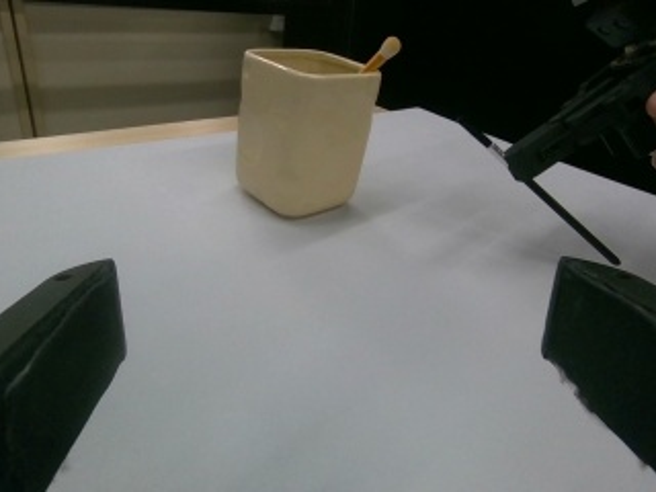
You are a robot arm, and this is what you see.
Input: What would you say the width of the cream square cup is, in centimeters? Roughly is fine.
Output: 10
Input: What's the distance to the cream square cup from the camera position, in centimeters? Roughly is fine.
Output: 29
